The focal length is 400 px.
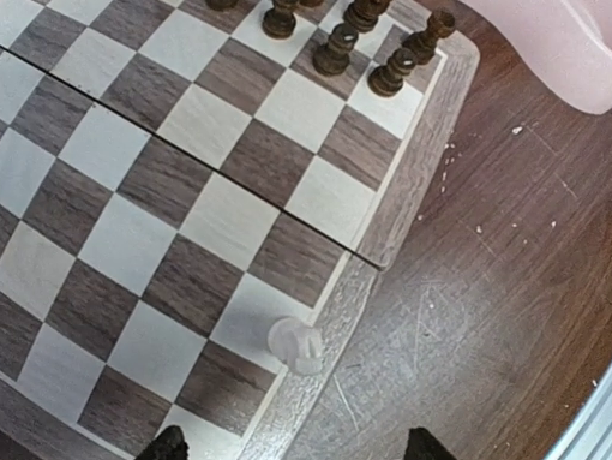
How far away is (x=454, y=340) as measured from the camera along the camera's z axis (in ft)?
0.66

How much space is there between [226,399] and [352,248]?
7.9 centimetres

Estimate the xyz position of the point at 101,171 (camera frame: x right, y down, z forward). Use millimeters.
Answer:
(-82, -24, 147)

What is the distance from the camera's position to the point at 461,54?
0.648 feet

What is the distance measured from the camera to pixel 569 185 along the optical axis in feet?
0.78

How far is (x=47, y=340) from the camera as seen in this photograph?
13.3 cm

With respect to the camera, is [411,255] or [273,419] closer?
[273,419]

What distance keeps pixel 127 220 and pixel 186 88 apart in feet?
0.20

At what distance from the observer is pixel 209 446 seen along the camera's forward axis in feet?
0.47

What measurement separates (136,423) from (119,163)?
10.4 centimetres

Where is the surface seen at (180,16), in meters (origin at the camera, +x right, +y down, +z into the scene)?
(-0.057, -0.099, 0.164)

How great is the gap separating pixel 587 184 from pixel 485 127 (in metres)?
0.10

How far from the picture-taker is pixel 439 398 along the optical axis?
194 millimetres

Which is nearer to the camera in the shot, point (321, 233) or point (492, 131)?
point (321, 233)

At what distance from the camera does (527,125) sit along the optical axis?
0.23 metres

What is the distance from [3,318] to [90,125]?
0.289ft

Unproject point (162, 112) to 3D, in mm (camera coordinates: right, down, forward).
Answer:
(-59, -49, 156)

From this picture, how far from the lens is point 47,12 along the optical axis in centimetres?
14.9

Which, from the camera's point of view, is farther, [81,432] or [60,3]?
[60,3]

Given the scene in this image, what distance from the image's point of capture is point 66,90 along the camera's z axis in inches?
5.79

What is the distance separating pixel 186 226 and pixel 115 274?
0.111 ft

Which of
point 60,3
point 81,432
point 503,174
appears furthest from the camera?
point 503,174

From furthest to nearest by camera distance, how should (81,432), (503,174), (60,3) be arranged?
(503,174) > (60,3) > (81,432)
